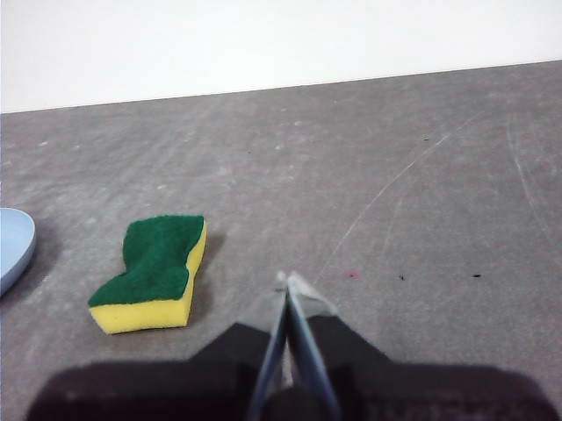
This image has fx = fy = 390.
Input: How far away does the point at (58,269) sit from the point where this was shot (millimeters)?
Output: 363 millimeters from the camera.
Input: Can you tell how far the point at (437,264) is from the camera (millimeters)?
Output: Looks like 305 millimeters.
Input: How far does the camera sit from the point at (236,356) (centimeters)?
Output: About 8.1 centimeters.
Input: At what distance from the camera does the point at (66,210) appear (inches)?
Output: It's about 18.0 inches away.
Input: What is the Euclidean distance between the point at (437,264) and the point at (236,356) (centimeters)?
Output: About 25.8 centimeters apart.
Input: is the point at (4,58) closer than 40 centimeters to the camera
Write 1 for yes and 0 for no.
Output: 0
